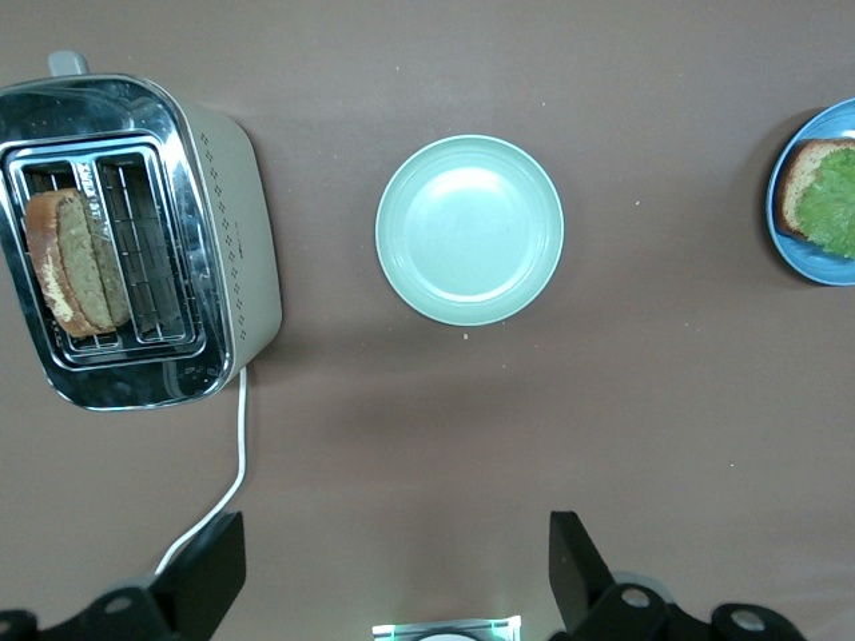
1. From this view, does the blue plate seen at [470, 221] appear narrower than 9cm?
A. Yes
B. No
B. No
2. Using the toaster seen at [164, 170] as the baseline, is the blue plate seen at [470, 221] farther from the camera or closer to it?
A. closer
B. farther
B. farther
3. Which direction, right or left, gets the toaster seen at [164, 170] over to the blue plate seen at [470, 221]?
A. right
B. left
A. right
